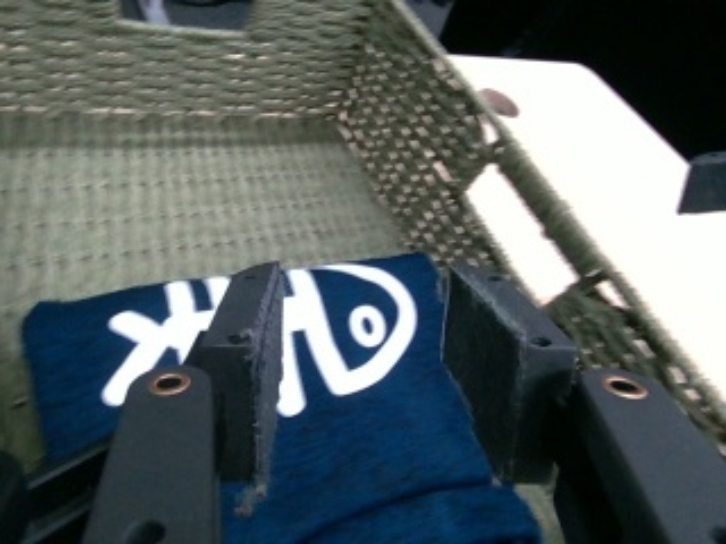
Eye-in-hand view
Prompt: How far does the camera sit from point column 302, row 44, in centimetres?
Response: Close to 33.9 centimetres.

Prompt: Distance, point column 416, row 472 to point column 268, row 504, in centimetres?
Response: Estimated: 6.4 centimetres.

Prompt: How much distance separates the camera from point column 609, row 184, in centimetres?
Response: About 54.1 centimetres.

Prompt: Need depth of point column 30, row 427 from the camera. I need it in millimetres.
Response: Somewhere near 202 millimetres.

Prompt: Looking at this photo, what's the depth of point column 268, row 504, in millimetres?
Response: About 182 millimetres.

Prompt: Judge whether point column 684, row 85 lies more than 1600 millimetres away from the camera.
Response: No

